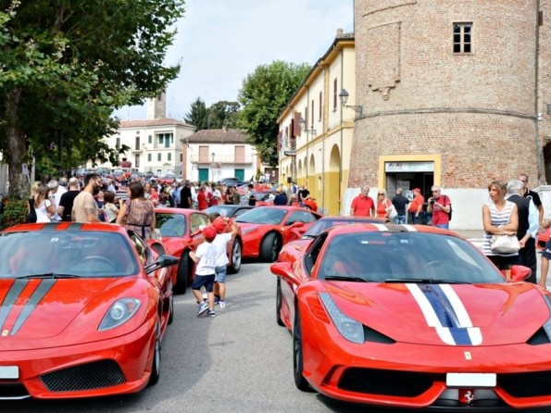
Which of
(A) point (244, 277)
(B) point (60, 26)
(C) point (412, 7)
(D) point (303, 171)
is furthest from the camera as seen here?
(D) point (303, 171)

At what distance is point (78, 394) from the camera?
4446 millimetres

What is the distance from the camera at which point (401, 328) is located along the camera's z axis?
464 cm

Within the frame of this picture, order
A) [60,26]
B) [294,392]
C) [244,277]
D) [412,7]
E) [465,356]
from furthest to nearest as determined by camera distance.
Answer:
[412,7]
[60,26]
[244,277]
[294,392]
[465,356]

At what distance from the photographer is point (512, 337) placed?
4.62 meters

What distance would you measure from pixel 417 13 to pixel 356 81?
456cm

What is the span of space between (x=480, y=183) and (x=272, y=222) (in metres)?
15.5

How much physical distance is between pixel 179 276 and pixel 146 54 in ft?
38.3

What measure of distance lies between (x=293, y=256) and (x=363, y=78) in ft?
80.5

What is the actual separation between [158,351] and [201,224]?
660 centimetres

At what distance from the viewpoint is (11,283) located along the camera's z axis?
5327 millimetres

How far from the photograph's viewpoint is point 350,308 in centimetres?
486

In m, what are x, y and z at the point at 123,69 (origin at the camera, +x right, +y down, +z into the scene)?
(-4.62, -4.16, 20.32)

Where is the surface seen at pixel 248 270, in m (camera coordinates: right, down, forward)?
(-0.55, 1.32, 13.78)

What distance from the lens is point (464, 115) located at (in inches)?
1119

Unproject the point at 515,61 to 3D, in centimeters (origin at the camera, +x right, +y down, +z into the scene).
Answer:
(1004, -608, 2882)

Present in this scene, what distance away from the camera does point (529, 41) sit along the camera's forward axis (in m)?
29.4

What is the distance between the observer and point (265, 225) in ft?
50.4

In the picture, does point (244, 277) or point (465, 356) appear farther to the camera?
point (244, 277)

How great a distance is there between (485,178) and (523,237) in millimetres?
19775

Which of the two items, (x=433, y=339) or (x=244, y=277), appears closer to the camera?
(x=433, y=339)

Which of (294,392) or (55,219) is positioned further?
(55,219)

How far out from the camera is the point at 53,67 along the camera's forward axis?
53.0ft
